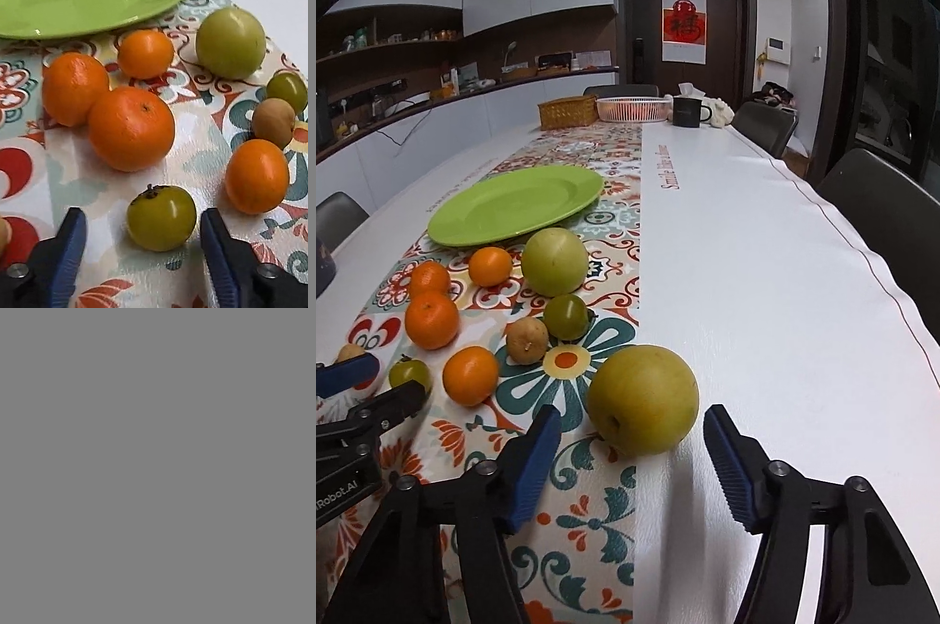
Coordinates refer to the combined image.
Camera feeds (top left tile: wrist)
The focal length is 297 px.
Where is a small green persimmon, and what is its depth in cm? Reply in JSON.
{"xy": [162, 218], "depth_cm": 11.1}
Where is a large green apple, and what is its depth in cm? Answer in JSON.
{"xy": [230, 42], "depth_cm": 17.0}
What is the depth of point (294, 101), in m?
0.157
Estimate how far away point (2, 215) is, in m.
0.134
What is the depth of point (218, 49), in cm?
17.4
